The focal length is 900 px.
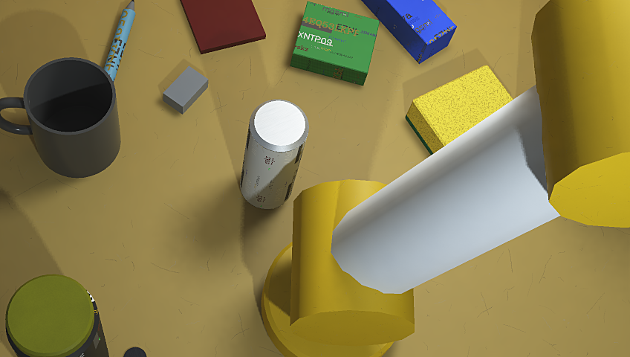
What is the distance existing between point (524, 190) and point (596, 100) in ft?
0.30

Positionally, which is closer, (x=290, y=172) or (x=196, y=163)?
(x=290, y=172)

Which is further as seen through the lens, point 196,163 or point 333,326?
point 196,163

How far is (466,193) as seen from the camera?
0.58 metres

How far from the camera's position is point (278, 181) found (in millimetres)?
838

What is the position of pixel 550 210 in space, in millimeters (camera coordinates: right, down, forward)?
(146, 20, 555)

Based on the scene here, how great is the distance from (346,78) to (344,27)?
56 millimetres

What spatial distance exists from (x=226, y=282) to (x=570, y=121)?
46.0 cm

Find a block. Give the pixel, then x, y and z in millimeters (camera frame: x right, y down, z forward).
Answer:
(185, 90), at (-134, -91, 927)

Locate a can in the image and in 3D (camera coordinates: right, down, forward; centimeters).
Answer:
(273, 152), at (-3.7, -2.2, 78.5)

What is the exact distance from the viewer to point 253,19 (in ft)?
3.24

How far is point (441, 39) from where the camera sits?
98.4 cm

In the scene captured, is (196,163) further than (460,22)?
No

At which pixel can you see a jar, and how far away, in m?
[54, 320], 0.670 m

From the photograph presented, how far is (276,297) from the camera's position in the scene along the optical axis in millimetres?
825

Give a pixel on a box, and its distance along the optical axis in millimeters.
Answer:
(335,43), 966 millimeters

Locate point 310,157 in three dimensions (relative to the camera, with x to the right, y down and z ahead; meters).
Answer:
(-0.005, -0.022, 0.932)

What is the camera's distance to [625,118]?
456 mm

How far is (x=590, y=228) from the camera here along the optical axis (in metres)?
0.94

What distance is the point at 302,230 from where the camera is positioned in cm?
74.2

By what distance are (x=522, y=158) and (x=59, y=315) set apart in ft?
1.19
